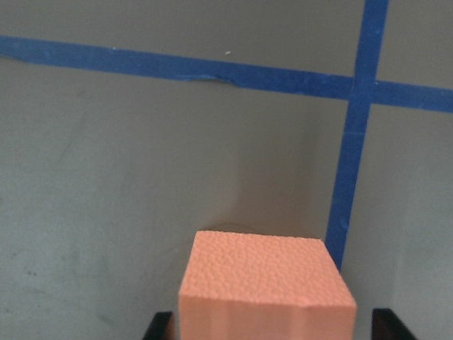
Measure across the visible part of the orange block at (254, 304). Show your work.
Real span ≈ 5.7 cm
Opposite edges: (179, 304), (355, 304)
Span in pixels = 355 − 179 = 176 px
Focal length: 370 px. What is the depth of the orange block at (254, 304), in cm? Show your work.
Depth = focal length × real span / span in pixels = 370 × 5.7 / 176 = 12.0 cm
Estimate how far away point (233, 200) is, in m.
0.169
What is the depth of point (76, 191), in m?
0.167
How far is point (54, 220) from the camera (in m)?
0.170
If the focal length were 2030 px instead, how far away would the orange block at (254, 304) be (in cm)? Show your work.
Depth = focal length × real span / span in pixels = 2030 × 5.7 / 176 = 65.7 cm
